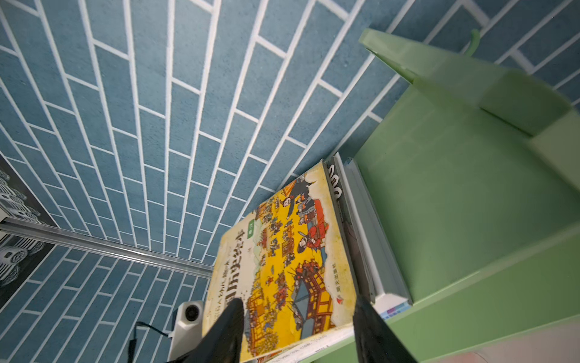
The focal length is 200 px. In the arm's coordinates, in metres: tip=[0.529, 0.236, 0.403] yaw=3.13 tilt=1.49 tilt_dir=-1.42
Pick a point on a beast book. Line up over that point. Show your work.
Beast book: at (282, 262)
Spot straight below the gripper: (452, 349)
Gap right in the picture ≈ -0.106 m
Gap up in the picture ≈ 0.098 m
Picture right, in the arm's axes = (cos(yaw), sin(yaw)) = (cos(3.13), sin(3.13)) = (-1.000, 0.012)
Picture up, in the arm's axes = (-sin(yaw), cos(yaw)) = (-0.012, -1.000)
Move = gap right * picture right + gap up * picture up = -0.106 * (-1.000, 0.012) + 0.098 * (-0.012, -1.000) = (0.105, -0.099) m
Goal = tip + move = (0.529, 0.236) + (0.105, -0.099) = (0.634, 0.137) m
Length of the move = sqrt(0.105^2 + (-0.099)^2) = 0.144 m
Lined up already (within 0.02 m)? 0.144 >= 0.02, so no
